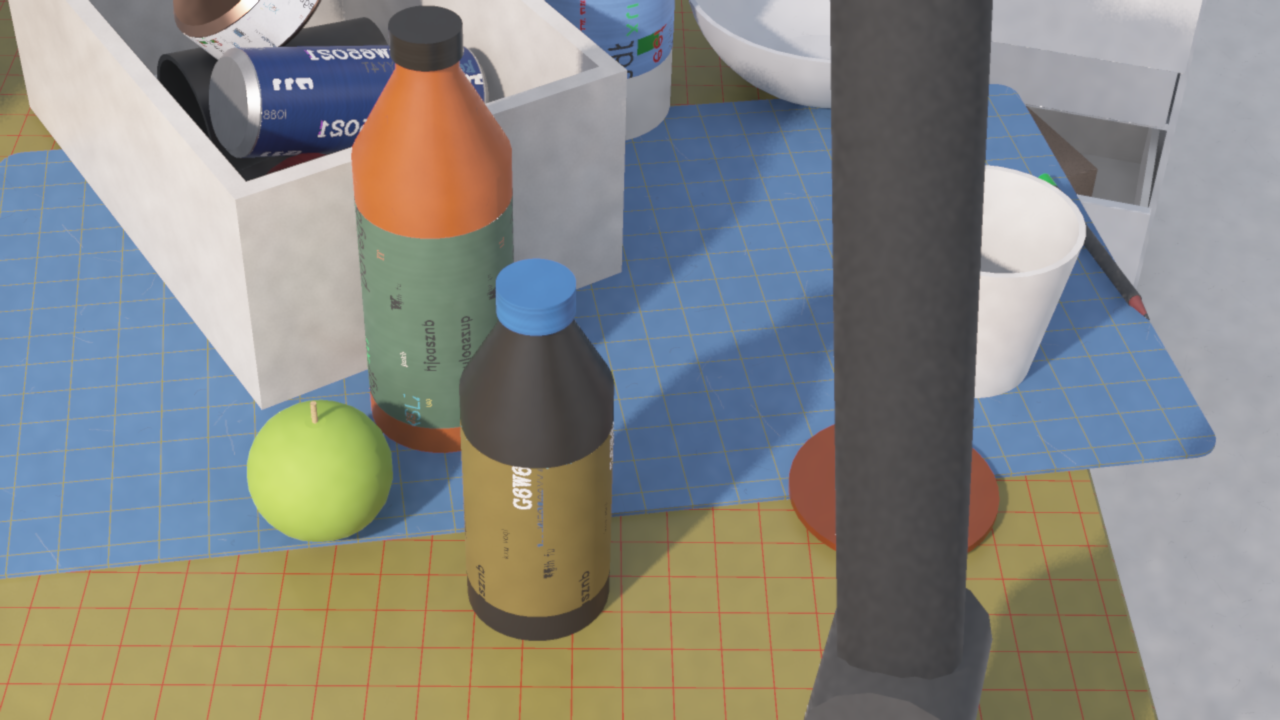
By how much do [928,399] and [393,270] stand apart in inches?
13.03

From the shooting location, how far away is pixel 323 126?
963mm

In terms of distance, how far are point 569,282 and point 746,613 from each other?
0.182m

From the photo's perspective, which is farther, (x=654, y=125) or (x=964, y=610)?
(x=654, y=125)

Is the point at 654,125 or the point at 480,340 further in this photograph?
the point at 654,125

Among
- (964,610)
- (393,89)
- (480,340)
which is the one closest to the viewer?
(964,610)

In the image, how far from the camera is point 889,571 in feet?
2.014

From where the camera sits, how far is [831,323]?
3.218 ft

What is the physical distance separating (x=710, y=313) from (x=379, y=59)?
0.208 meters

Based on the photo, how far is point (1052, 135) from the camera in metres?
2.230

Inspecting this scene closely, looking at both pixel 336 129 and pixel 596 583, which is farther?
pixel 336 129

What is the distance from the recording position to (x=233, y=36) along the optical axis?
97.7 centimetres

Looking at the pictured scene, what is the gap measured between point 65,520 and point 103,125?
225 mm

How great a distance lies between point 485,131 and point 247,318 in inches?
6.03

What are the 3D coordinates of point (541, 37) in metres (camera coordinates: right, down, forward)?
(-0.048, -0.159, 0.972)

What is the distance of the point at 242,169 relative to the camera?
104.3 centimetres

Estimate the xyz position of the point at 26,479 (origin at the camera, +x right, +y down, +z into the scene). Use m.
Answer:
(-0.273, 0.053, 0.881)

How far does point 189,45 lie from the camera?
113.4cm

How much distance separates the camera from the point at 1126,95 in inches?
82.94

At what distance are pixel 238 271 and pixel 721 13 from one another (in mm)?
399

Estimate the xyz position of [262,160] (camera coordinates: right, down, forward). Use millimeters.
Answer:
(-200, -106, 1047)

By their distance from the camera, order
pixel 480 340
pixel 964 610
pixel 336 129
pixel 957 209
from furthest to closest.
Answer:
1. pixel 336 129
2. pixel 480 340
3. pixel 964 610
4. pixel 957 209

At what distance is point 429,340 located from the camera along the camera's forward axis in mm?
858
